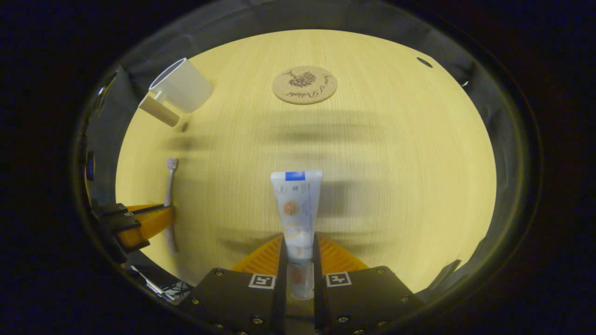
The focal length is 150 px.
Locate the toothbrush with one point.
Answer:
[170,195]

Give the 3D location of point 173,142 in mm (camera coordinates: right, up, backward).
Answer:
(-209, 56, -181)

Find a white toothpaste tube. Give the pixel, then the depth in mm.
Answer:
[296, 204], 110 mm

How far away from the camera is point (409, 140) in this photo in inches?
5.65

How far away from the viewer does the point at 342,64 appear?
176 mm

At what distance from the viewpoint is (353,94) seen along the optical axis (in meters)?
0.162

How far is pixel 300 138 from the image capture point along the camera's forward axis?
0.517 feet

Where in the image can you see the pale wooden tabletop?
[396,163]

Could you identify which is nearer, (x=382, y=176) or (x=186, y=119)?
(x=382, y=176)

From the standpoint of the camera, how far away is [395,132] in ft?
0.483

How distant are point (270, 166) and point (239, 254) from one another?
124 mm

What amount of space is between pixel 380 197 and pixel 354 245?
0.063 m

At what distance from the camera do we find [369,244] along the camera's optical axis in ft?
0.423

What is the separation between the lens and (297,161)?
0.153 metres

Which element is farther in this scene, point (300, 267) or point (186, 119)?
point (186, 119)

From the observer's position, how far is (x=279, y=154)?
15.7 cm

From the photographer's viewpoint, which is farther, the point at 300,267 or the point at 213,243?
the point at 213,243

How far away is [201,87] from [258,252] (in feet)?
0.862

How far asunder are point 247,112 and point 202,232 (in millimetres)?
187

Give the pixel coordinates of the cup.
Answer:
(179,86)

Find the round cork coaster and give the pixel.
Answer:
(304, 84)

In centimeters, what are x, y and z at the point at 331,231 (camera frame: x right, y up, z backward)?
(3.3, -6.7, -13.7)
